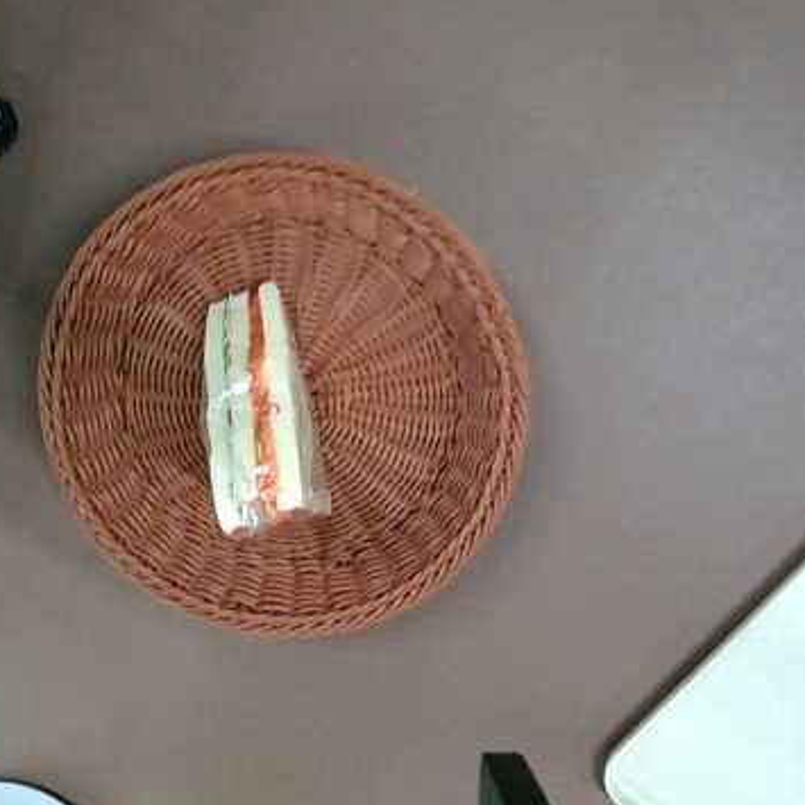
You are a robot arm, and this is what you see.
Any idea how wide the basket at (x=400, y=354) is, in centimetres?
approximately 29.2 centimetres
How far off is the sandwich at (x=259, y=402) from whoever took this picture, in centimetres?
approximately 48.8 centimetres
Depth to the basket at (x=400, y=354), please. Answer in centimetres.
approximately 54.1 centimetres
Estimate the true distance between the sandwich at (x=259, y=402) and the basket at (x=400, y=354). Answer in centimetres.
approximately 10.3 centimetres
